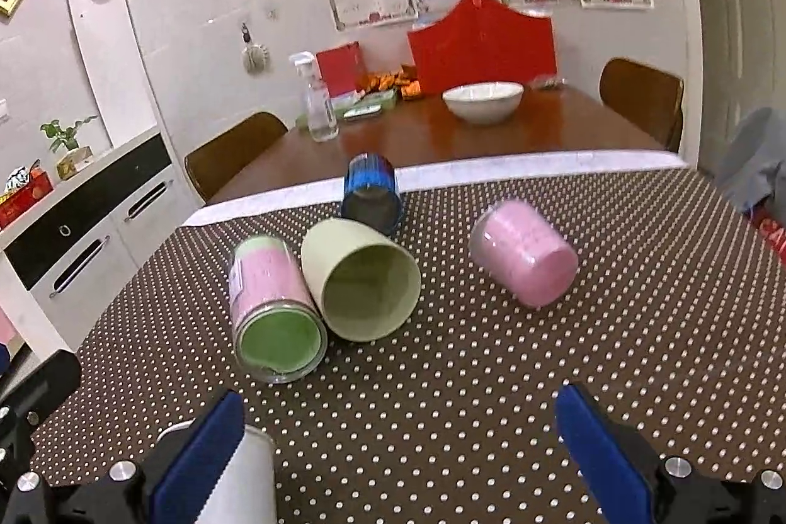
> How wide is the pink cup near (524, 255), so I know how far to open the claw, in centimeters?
6.2 centimeters
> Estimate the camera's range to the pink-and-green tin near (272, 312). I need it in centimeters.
25.5 centimeters
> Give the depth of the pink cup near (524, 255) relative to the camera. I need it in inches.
10.6 inches
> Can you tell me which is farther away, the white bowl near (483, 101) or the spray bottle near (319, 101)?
the spray bottle
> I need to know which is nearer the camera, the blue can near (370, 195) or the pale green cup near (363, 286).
the pale green cup
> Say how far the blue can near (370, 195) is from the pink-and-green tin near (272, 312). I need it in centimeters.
18.7 centimeters
